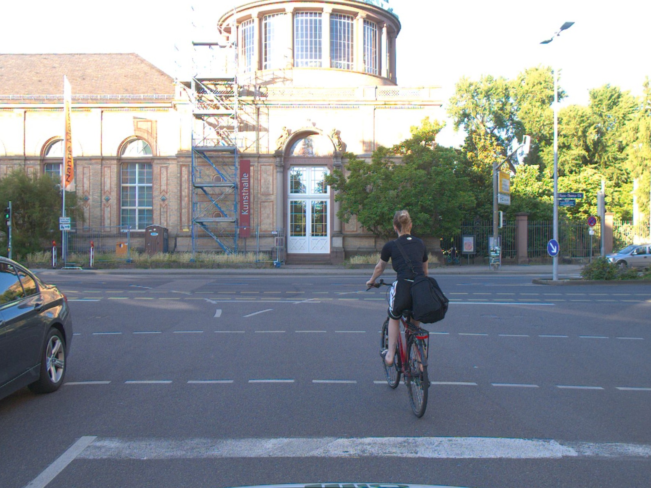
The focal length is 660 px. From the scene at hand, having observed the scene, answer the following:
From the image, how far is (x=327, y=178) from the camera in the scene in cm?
3693

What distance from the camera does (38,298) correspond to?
678 cm

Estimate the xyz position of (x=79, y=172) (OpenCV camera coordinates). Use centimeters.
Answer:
(-1566, -433, 4164)

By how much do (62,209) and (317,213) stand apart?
15142 mm

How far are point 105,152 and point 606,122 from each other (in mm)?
53364

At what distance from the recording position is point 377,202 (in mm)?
36300

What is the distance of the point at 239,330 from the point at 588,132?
210ft

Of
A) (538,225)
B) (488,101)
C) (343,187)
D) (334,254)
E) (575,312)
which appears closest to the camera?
(575,312)

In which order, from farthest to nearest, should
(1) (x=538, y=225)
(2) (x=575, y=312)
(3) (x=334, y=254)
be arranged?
(1) (x=538, y=225), (3) (x=334, y=254), (2) (x=575, y=312)

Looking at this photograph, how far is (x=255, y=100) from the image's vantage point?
133ft

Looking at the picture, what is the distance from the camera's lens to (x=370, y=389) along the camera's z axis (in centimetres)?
689

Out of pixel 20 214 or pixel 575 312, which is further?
pixel 20 214

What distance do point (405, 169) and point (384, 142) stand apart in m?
4.37

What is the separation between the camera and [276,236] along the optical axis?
40.2 m

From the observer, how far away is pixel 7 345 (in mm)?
5675

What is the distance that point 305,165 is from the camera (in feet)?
135

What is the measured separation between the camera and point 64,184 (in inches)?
1436

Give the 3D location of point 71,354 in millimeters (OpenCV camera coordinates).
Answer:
(-2826, 1178, 7312)

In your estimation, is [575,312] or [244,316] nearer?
[244,316]

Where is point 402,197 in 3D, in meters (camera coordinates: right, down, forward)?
(4.24, -2.42, 36.12)

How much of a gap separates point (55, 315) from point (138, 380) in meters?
1.14

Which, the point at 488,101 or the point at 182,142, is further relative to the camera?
the point at 488,101

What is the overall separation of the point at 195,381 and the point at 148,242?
111ft
